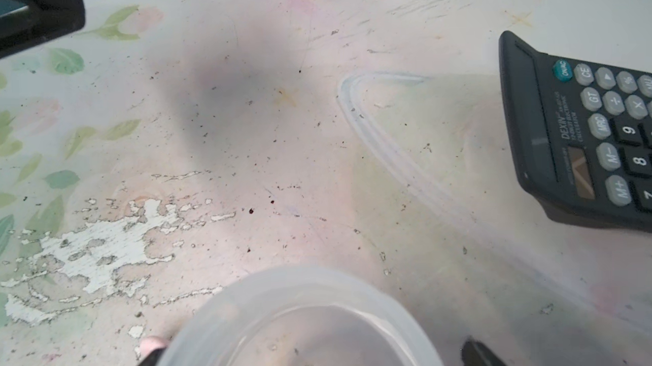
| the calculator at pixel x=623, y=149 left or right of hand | right |
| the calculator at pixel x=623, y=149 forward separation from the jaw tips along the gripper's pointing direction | 0.124 meters |
